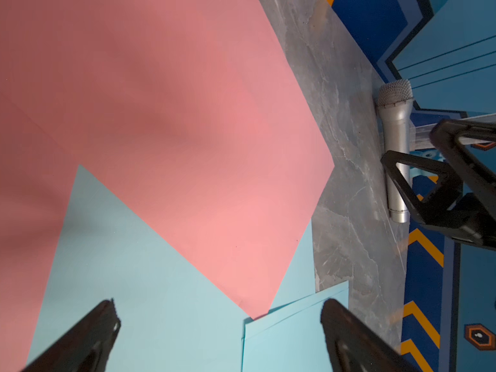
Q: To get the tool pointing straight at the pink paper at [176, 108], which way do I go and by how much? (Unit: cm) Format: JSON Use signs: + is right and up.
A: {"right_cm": -3.2, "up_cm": 6.6}
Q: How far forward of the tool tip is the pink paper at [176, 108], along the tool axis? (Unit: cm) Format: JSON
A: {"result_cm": 10.3}
